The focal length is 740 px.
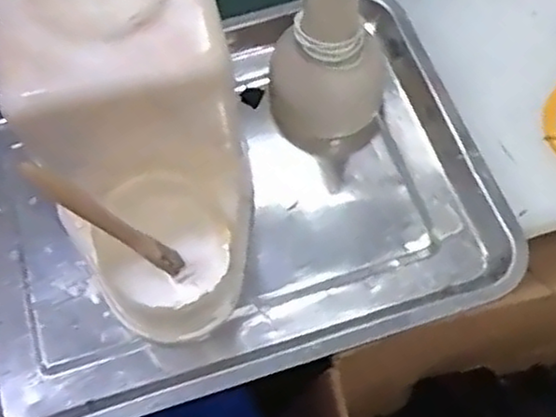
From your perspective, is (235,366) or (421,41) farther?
(421,41)

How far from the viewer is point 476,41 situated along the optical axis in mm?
617

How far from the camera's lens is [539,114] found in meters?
0.582

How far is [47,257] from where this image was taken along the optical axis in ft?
1.757

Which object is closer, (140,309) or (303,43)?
(140,309)

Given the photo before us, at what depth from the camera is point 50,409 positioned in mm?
491

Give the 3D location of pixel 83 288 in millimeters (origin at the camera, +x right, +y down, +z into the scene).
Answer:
(-137, 56, 524)

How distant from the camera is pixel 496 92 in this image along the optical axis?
594mm

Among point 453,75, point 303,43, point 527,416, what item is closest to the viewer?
point 303,43

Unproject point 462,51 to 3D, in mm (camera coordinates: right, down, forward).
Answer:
(151, -128, 610)

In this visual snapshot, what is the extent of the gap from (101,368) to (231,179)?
155 millimetres

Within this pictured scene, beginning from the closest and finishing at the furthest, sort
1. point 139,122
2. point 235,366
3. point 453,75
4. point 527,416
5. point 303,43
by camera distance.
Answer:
point 139,122
point 235,366
point 303,43
point 453,75
point 527,416

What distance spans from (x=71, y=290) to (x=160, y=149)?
0.146 meters

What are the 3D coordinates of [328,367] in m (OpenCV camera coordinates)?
(0.041, 0.130, 0.607)

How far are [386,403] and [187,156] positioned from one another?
541 mm

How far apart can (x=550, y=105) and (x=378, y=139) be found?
138 millimetres

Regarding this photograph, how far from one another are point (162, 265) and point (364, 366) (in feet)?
1.032

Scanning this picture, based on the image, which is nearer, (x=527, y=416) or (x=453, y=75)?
(x=453, y=75)

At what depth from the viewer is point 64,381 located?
0.498m

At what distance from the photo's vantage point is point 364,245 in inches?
21.07

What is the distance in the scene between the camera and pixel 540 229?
552 millimetres

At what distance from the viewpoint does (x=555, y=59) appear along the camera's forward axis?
612mm

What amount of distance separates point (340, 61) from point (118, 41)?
175mm
